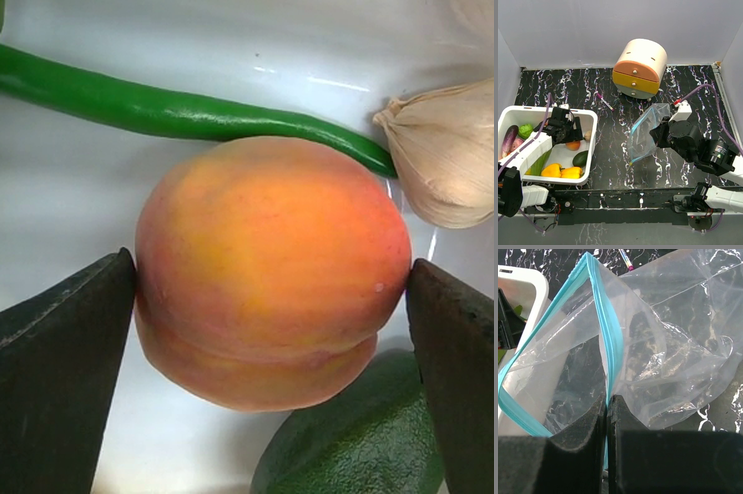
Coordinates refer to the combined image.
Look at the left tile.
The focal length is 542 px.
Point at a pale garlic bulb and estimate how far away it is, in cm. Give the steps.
Pixel: (465, 150)
Edges: (455, 86), (484, 220)
Size in pixels = sqrt((484 - 455)^2 + (220 - 86)^2) = 137 px
Real size ≈ 4.2 cm
Distance from the camera = focal length * real size / size in pixels = 542 * 4.2 / 137 = 16.6 cm
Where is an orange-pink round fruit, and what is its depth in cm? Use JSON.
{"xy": [267, 258], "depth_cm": 11.6}
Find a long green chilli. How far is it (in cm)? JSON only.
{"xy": [119, 101], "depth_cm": 16.2}
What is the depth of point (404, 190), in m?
0.180
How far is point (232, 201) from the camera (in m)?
0.120
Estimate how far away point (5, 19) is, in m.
0.156
